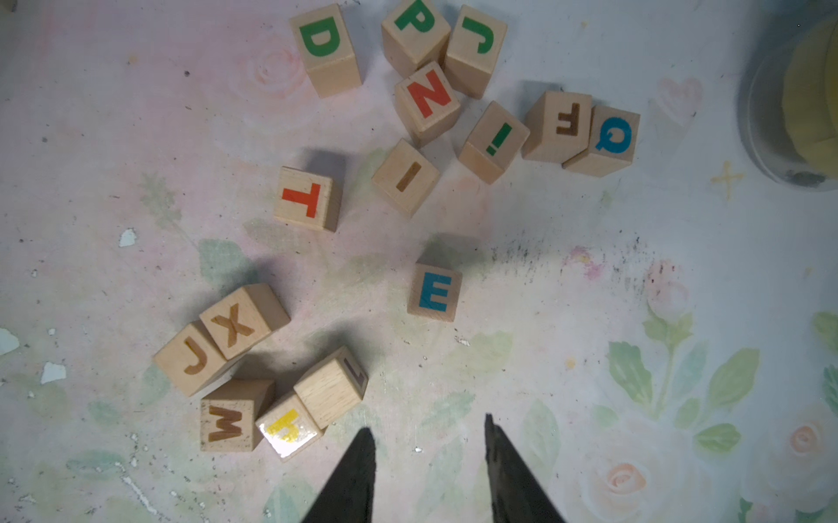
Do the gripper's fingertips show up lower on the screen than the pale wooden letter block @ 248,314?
Yes.
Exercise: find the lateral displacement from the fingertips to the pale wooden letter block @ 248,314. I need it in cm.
Relative to the jaws, the side-to-side position of the pale wooden letter block @ 248,314 is 10.4 cm left.
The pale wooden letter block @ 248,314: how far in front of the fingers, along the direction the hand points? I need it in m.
The remaining forward travel before the fingers are even with the pale wooden letter block @ 248,314 is 0.077 m.
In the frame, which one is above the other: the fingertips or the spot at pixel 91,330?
In the frame, the spot at pixel 91,330 is above the fingertips.
